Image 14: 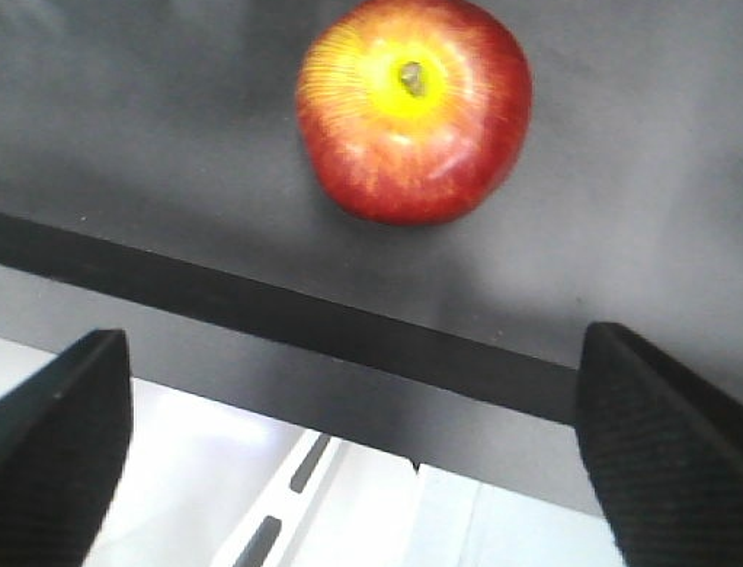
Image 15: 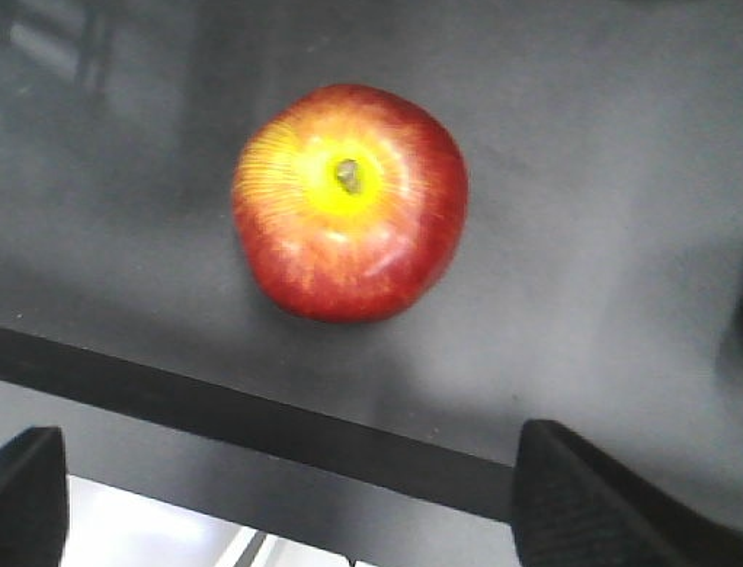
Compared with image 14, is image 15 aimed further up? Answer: yes
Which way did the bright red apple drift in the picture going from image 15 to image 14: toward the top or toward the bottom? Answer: toward the top
